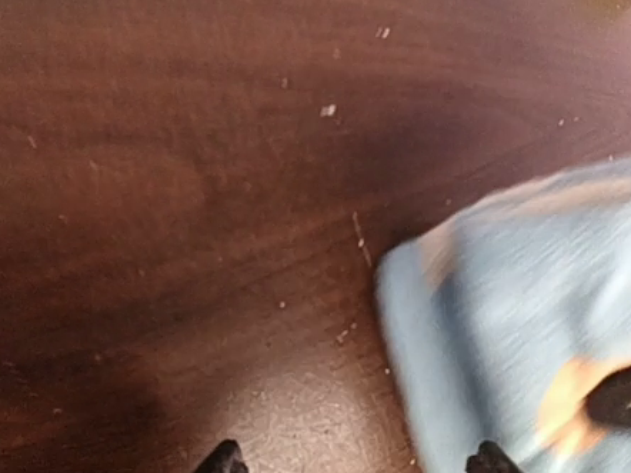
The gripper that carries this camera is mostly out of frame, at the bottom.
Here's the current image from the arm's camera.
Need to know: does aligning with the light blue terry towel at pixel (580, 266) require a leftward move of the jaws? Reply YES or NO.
NO
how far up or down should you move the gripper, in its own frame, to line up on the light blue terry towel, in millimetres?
up: 29
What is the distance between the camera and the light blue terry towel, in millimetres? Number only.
112
